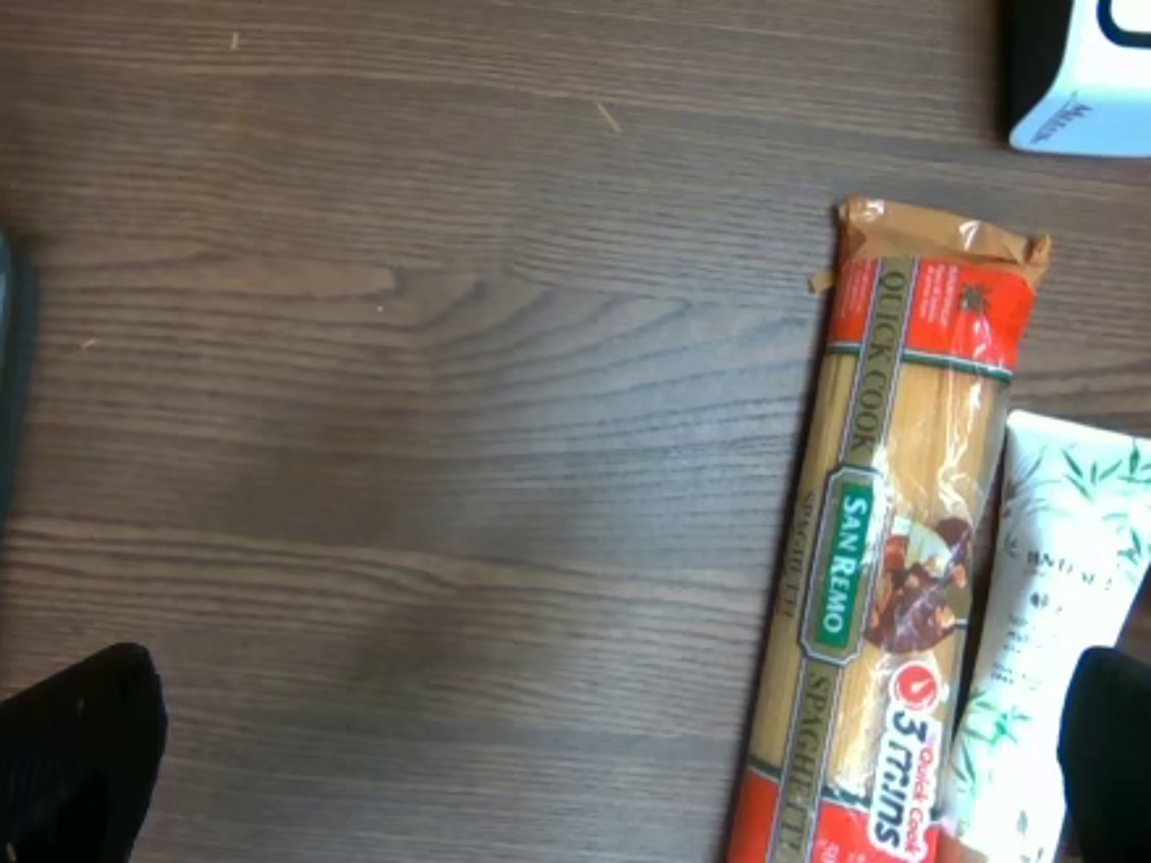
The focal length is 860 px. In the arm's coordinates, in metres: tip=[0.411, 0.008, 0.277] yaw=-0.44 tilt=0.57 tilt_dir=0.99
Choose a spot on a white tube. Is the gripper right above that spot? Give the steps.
White tube: at (1097, 481)
Spot straight below the gripper: (540, 537)
Gap right in the picture ~ 0.235 m
Gap up in the picture ~ 0.028 m
Picture right, in the arm's axes = (cos(yaw), sin(yaw)) = (cos(-0.44), sin(-0.44)) = (0.905, -0.426)
Picture up, in the arm's axes = (-sin(yaw), cos(yaw)) = (0.426, 0.905)
Move = gap right * picture right + gap up * picture up = 0.235 * (0.905, -0.426) + 0.028 * (0.426, 0.905) = (0.225, -0.075) m
New position = tip + move = (0.411, 0.008) + (0.225, -0.075) = (0.636, -0.067) m
Distance to move = sqrt(0.225**2 + (-0.075)**2) = 0.237 m
Lined up (within 0.02 m)? 0.237 >= 0.02, so no
